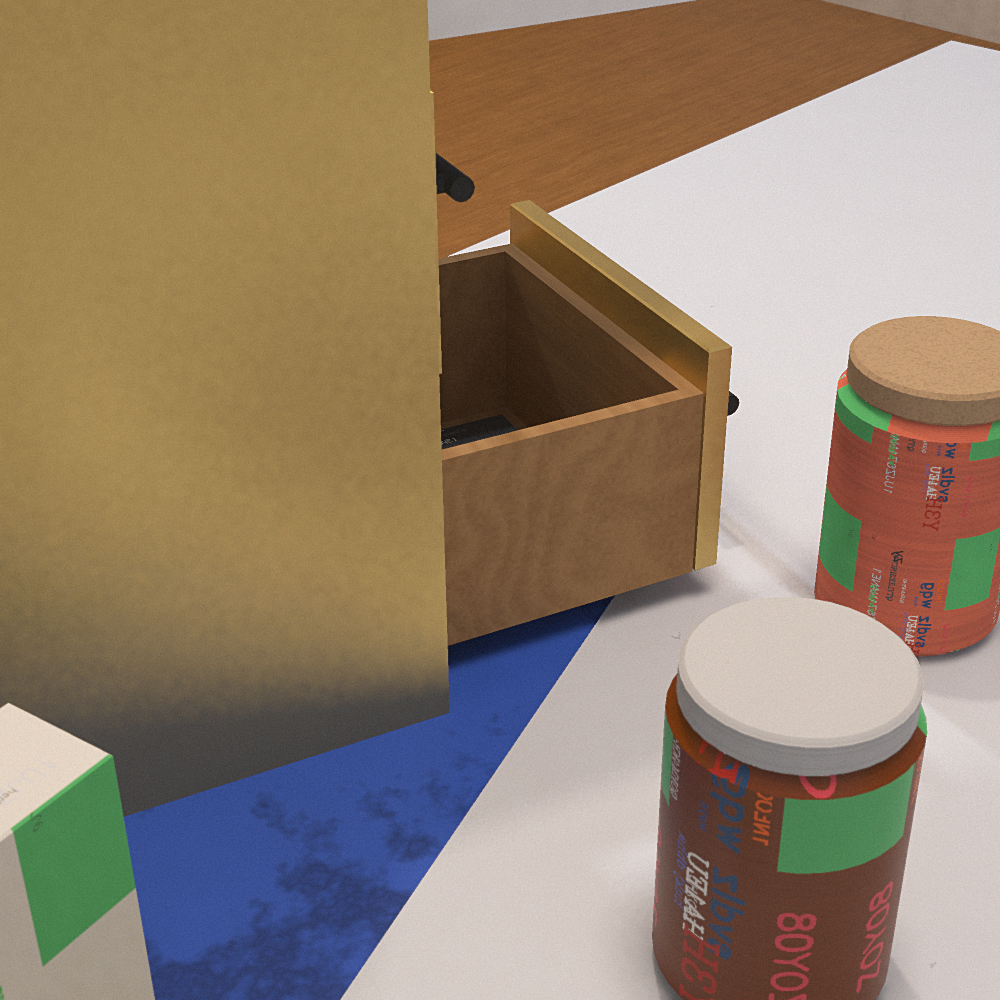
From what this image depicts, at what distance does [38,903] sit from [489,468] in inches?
12.44

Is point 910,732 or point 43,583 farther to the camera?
point 43,583

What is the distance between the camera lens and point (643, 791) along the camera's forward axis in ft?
2.220

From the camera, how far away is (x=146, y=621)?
0.626 m

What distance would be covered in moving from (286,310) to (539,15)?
0.144 metres

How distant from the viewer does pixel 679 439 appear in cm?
73.9

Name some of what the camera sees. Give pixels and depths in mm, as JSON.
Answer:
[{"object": "jar", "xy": [916, 483], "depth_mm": 699}]

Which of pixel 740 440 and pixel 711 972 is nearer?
pixel 711 972

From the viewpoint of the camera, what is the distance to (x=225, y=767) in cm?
67.7

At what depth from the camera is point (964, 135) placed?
133.4 cm

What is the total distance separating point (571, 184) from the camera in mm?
3151

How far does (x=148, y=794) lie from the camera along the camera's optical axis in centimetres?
66.6

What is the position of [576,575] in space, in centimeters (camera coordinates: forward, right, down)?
(75.0, 3.5, 3.4)

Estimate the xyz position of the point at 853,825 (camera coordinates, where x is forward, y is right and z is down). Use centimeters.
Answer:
(51.4, 11.0, 10.1)

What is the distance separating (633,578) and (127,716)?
0.246m

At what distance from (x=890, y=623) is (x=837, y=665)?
0.219m

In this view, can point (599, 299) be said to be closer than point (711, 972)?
No

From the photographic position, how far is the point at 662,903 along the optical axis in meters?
0.573
